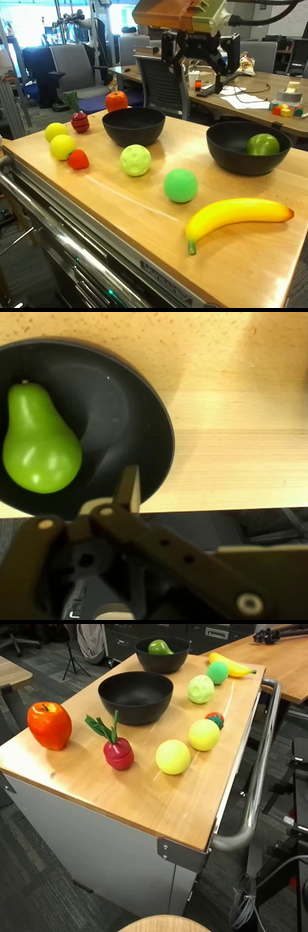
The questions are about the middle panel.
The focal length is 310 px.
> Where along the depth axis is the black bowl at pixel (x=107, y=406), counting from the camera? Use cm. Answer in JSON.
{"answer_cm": 28.8}
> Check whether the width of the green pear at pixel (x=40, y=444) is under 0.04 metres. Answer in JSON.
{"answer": false}
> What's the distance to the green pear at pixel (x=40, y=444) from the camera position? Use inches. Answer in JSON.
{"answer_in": 10.3}
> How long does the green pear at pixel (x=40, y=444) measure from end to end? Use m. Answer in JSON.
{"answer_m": 0.085}
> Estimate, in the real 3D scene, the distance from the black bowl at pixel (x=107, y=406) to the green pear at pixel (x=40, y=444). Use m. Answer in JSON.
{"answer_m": 0.067}
